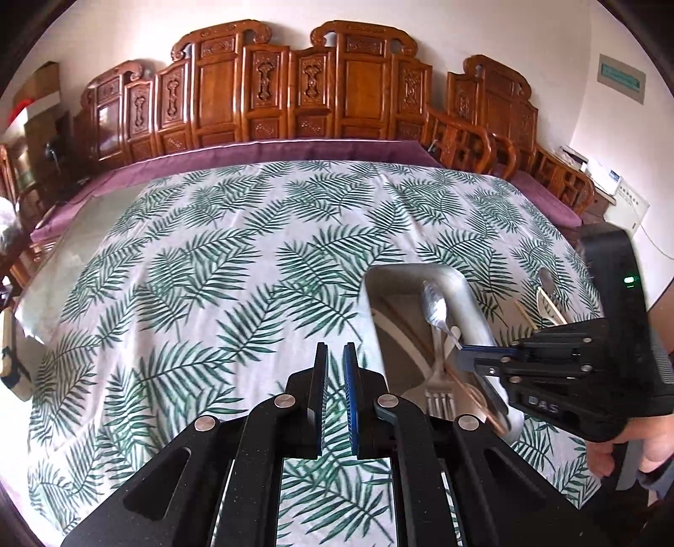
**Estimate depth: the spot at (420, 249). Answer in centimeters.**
38.5 cm

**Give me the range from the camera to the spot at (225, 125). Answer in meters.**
0.985 m

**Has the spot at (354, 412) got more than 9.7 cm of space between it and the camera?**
no

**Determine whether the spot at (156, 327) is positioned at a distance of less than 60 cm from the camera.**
yes

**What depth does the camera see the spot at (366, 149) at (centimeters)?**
98.8 cm

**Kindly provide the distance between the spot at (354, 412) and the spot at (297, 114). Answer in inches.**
50.2 in

